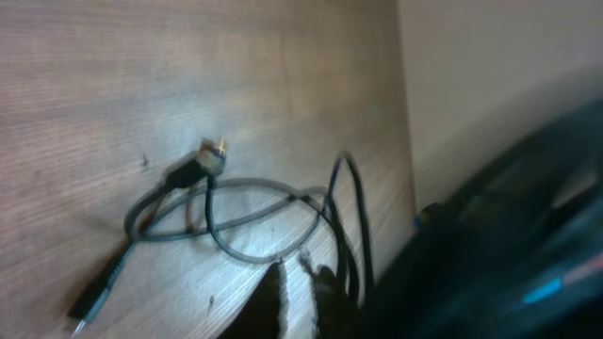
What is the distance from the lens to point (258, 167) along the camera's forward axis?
31.1 cm

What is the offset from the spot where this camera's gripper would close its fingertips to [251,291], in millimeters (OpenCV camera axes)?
(-50, 87, 208)

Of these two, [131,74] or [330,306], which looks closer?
[330,306]

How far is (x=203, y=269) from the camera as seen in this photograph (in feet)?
0.835

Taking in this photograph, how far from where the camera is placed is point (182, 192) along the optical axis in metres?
0.238

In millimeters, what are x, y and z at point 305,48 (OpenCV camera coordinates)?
(5, -152, 379)

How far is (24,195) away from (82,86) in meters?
0.069

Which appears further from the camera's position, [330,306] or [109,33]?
[109,33]

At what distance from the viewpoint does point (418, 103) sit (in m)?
0.730

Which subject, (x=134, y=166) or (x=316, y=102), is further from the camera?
(x=316, y=102)

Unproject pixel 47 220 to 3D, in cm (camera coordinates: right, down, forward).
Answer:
(-14.2, 2.8, 16.8)

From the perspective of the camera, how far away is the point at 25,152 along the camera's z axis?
0.161 m

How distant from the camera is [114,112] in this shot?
0.197m

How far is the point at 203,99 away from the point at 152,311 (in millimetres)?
167

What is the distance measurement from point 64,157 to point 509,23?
0.744 meters

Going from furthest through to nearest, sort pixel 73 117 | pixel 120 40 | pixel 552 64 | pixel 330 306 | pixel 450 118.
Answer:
1. pixel 450 118
2. pixel 552 64
3. pixel 120 40
4. pixel 73 117
5. pixel 330 306

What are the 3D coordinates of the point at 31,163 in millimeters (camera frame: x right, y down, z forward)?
(-146, -4, 163)

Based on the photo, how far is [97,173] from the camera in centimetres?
18.9

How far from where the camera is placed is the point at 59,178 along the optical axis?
17.3cm

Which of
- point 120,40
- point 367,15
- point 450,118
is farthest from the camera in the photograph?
point 450,118

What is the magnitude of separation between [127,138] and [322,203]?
265 mm

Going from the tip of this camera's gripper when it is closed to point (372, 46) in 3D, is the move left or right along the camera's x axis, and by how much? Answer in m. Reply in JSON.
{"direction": "right", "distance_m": 0.130}

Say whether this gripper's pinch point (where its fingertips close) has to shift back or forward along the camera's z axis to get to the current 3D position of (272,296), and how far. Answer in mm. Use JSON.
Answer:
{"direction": "back", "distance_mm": 25}

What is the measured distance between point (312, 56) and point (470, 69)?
17.45 inches

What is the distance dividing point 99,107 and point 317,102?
0.262 m

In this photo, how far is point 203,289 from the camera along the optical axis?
255 millimetres

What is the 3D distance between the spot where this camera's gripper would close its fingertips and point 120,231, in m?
0.159
